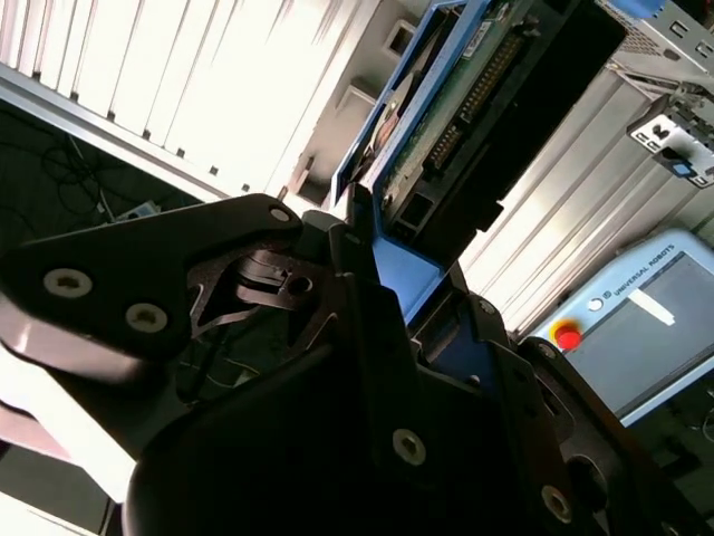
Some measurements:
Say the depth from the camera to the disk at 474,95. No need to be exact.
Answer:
Somewhere near 12 centimetres.
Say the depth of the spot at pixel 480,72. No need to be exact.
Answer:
Somewhere near 12 centimetres.
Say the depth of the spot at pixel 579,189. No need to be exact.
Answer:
Somewhere near 49 centimetres.
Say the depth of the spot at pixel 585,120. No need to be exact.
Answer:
Somewhere near 45 centimetres.
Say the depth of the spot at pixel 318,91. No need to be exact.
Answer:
Somewhere near 45 centimetres.
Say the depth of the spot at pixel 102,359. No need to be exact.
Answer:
Somewhere near 6 centimetres.
